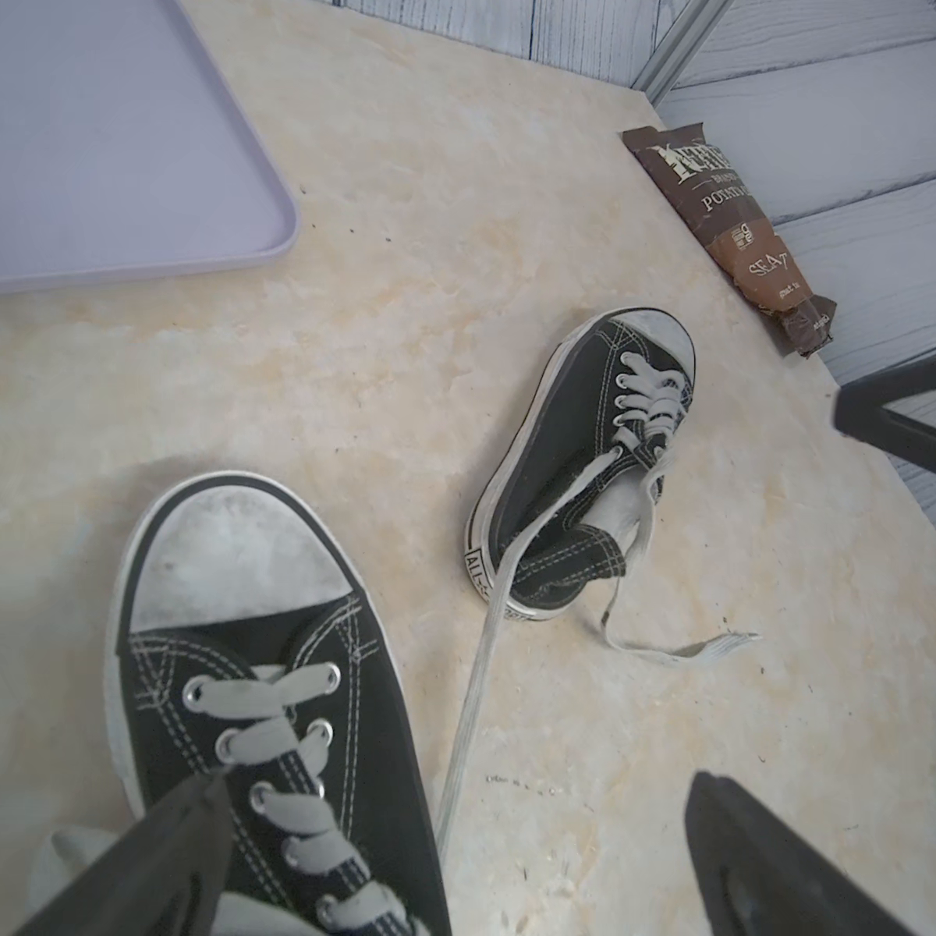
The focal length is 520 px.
(1) What distance separates the shoe @ (249,661) from the camera, in metres?
Solution: 0.158
(2) In this picture, the shoe @ (249,661) is left of the gripper or right?
Solution: left
